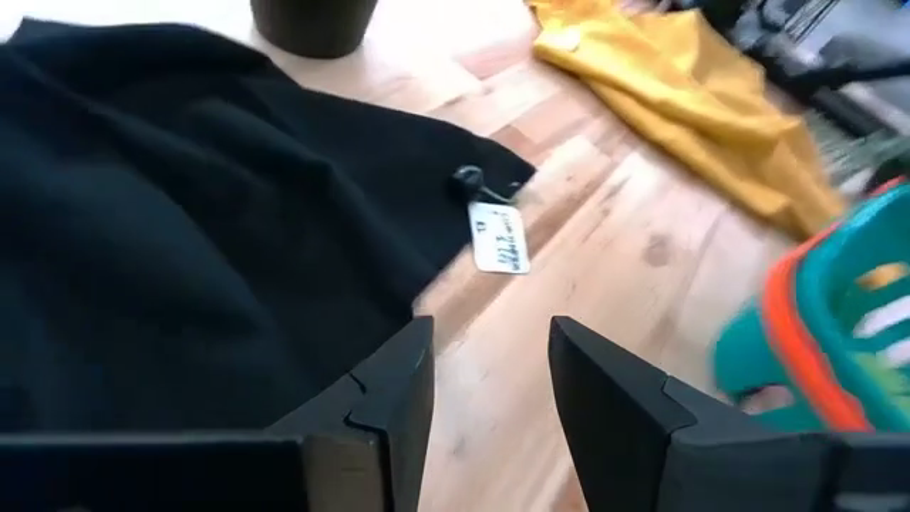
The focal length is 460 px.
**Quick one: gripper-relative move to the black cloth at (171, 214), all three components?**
About 13.9 cm left, 0.5 cm up and 10.3 cm forward.

